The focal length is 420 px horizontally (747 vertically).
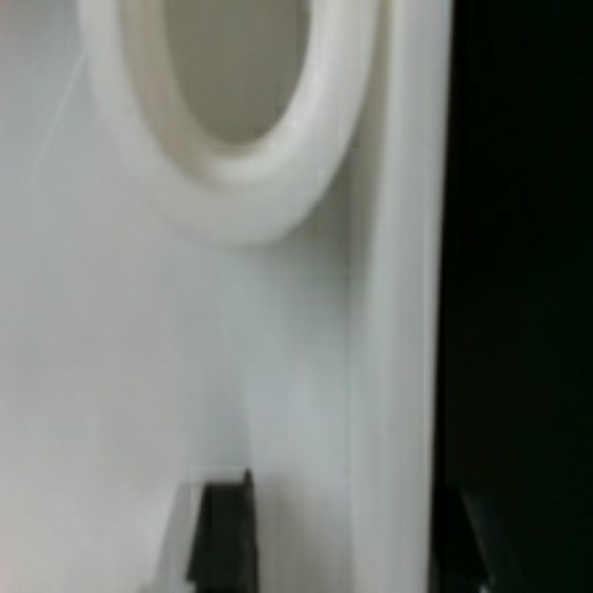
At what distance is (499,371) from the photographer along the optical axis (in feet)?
0.32

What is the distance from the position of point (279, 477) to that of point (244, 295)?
0.02 m

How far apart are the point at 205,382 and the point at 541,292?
0.249ft

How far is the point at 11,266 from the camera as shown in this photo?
0.232ft

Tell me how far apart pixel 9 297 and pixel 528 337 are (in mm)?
106

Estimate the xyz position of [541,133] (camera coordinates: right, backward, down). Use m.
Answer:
(0.052, -0.091, -0.019)

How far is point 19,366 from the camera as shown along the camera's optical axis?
0.240 feet

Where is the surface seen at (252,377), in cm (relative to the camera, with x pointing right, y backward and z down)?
(-0.9, -7.8, 0.9)

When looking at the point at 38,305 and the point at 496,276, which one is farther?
the point at 496,276

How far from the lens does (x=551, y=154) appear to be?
9.2 cm

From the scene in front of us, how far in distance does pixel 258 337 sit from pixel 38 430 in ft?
0.13

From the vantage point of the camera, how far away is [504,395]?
0.326ft

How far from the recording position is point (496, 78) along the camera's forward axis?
88mm

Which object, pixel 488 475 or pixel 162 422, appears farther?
pixel 488 475

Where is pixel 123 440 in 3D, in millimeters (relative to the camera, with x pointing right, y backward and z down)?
(-33, -77, 15)

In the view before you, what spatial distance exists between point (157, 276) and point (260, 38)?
0.03 m

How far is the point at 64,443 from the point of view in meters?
0.08

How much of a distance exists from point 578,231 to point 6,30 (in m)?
0.11

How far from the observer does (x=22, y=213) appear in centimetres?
7.0

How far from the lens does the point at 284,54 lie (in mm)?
79
